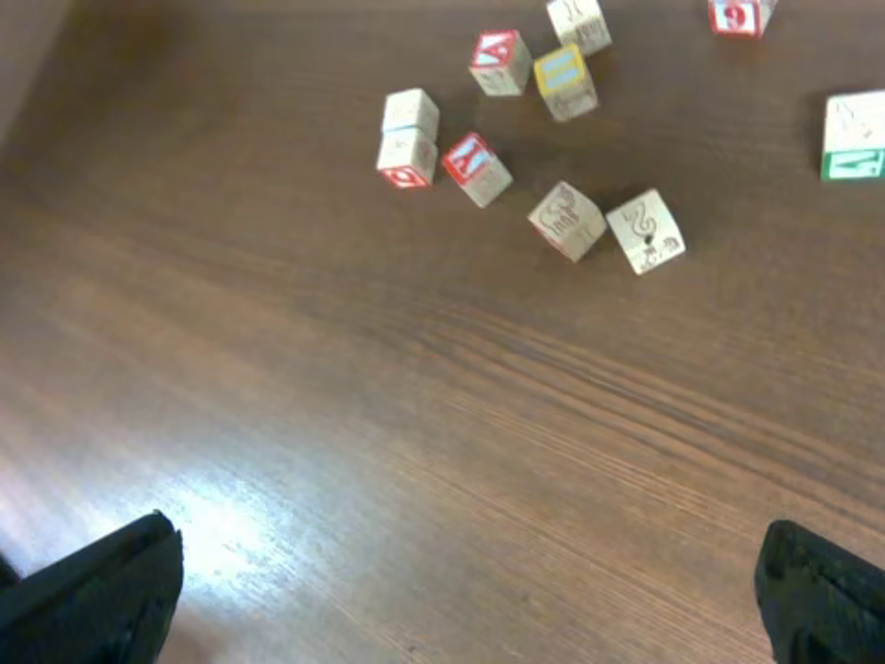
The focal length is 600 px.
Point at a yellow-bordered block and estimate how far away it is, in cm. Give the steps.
Pixel: (559, 71)
Endpoints: (537, 79), (583, 60)
Size in pixels = √((583 - 537)² + (79 - 60)²) = 50 px
True size ≈ 3.0 cm
Depth = focal length × true size / size in pixels = 600 × 3.0 / 50 = 36.0 cm
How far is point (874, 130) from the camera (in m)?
0.285
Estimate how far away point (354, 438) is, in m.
0.409
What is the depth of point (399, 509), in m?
0.378
